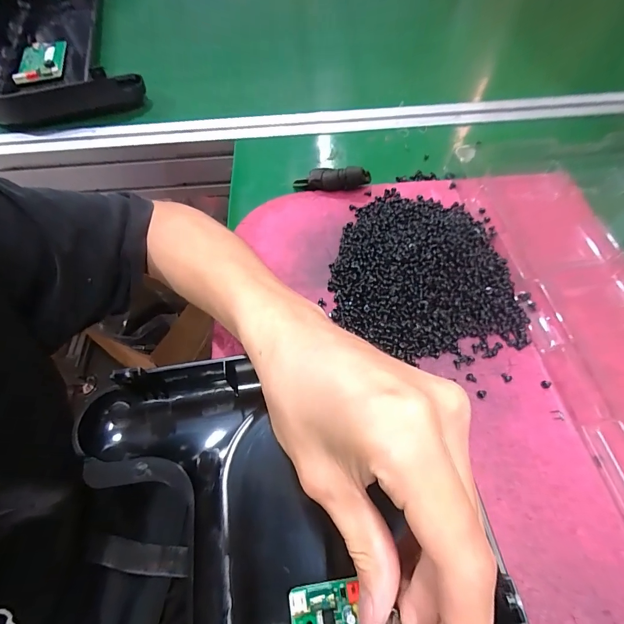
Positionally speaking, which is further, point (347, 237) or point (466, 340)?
point (347, 237)

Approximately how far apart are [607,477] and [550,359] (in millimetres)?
74

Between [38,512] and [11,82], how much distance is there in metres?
0.546

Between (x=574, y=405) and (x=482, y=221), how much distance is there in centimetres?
15.6

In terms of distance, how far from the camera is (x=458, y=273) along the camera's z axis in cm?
26.5

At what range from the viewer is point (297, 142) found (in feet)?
1.265

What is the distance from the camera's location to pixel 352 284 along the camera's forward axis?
27.2cm

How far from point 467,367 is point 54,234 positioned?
0.978 feet

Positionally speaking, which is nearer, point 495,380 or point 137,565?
point 495,380

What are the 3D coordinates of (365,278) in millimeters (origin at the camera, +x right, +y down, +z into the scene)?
(40, -26, 269)

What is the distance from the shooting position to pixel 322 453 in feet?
0.443

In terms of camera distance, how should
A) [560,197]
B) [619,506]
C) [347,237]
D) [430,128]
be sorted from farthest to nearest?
[430,128] → [560,197] → [347,237] → [619,506]

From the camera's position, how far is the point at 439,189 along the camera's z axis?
33.3cm

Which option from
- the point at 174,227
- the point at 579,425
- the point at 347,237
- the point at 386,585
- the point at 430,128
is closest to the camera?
the point at 386,585

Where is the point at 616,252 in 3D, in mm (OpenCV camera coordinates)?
(245, -49, 296)

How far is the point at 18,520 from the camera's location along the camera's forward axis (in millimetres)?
261

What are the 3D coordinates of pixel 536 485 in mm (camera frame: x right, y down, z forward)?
(129, 100, 214)

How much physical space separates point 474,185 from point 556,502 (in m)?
0.257

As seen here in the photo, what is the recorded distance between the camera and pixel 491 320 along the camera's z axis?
26.2 centimetres

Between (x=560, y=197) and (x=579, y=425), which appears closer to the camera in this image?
(x=579, y=425)

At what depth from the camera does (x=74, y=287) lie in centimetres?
25.1

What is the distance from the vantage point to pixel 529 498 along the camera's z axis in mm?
211

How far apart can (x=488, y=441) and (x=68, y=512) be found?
1.073 feet
